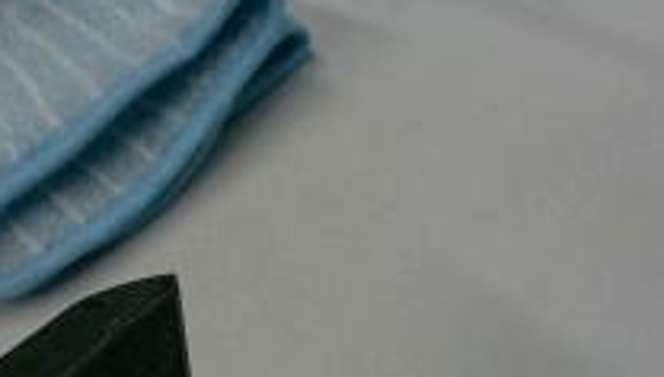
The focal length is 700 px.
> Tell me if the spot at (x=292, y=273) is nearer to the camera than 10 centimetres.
nope
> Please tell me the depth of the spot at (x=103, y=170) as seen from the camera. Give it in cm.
22.1 centimetres
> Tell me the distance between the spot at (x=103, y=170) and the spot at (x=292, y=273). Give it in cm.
6.9 centimetres
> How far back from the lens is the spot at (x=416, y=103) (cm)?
21.7 centimetres
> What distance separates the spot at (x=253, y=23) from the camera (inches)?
8.9 inches
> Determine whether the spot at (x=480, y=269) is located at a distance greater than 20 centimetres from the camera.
nope
